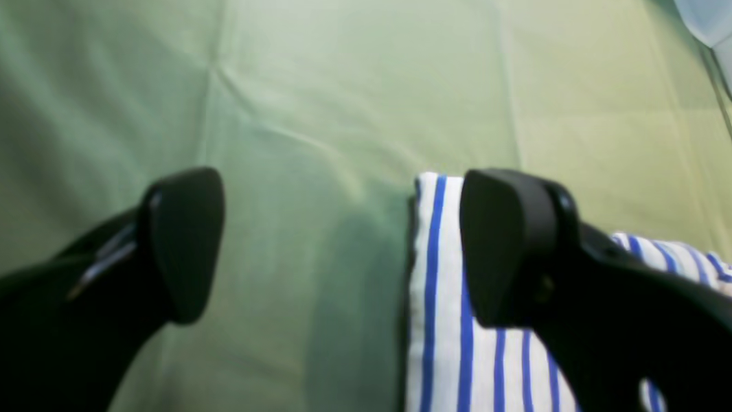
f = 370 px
1. Work out which of the surface at (433,301) and the surface at (239,397) is closer to the camera. Reply in plain English.
The surface at (239,397), I think.
2. What distance separates the surface at (358,213) from the camera? Reply in plain English.
Approximately 22.9 cm.
3. Compare the depth of the surface at (437,344) and the surface at (242,359). Which is farther? Reply in plain English.
The surface at (437,344) is deeper.
